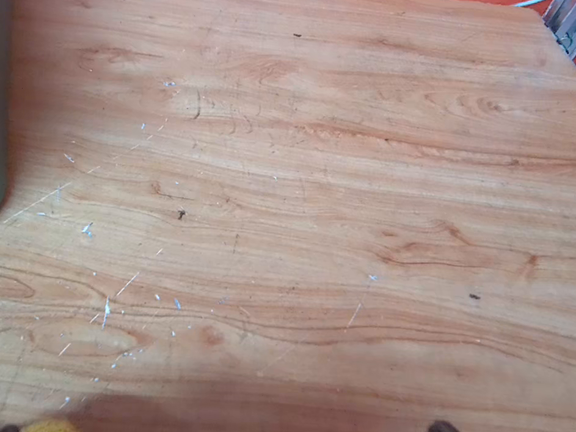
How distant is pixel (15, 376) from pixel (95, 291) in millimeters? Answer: 43 mm
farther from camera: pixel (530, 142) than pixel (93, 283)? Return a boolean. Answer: True
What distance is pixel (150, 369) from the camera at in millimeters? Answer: 159 mm
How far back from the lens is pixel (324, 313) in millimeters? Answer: 190 mm
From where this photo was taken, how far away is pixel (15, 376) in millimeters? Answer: 145 mm
